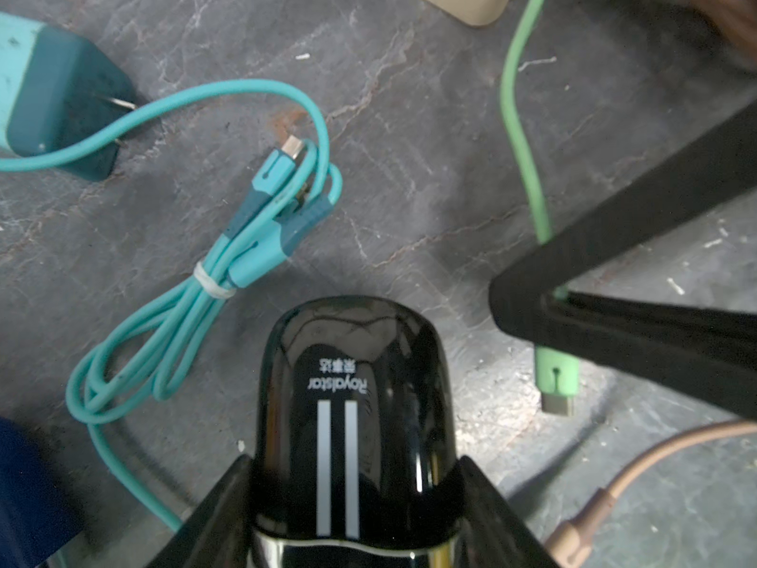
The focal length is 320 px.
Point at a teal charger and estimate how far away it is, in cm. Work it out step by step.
Pixel: (26, 90)
Edge pixels: (2, 149), (44, 23)
Span in the image = √((44 − 2)² + (149 − 23)²) = 133 px
Real span ≈ 4.0 cm
Distance from the camera = focal length × real span ÷ span in the image = 320 × 4.0 ÷ 133 = 9.6 cm
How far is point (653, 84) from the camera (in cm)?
12.3
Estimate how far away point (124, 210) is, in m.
0.127
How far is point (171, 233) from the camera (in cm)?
12.6
